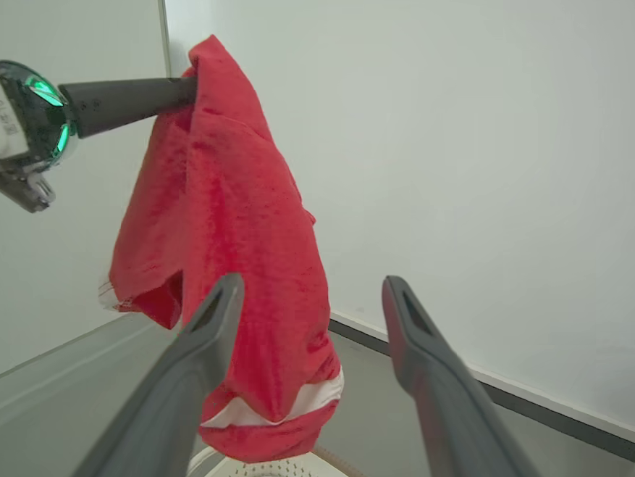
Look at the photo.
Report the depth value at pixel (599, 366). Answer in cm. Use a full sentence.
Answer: The distance from the camera to pixel (599, 366) is 59.5 centimeters.
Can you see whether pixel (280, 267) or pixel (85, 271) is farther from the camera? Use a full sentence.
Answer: Between pixel (280, 267) and pixel (85, 271), the more distant from the lens is pixel (85, 271).
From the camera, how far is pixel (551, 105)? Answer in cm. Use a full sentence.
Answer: Seen from the camera, pixel (551, 105) lies at a depth of 54.7 centimeters.
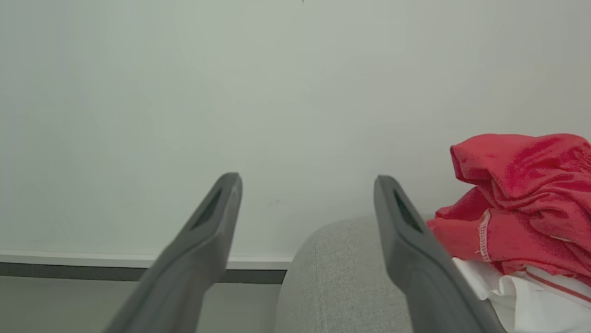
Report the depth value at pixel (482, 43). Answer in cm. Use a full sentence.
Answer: The distance from the camera to pixel (482, 43) is 56.4 centimeters.
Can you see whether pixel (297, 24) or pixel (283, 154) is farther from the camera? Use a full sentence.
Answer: Between pixel (297, 24) and pixel (283, 154), the more distant from the lens is pixel (283, 154).
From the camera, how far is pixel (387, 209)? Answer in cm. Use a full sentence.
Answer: Seen from the camera, pixel (387, 209) lies at a depth of 9.0 centimeters.
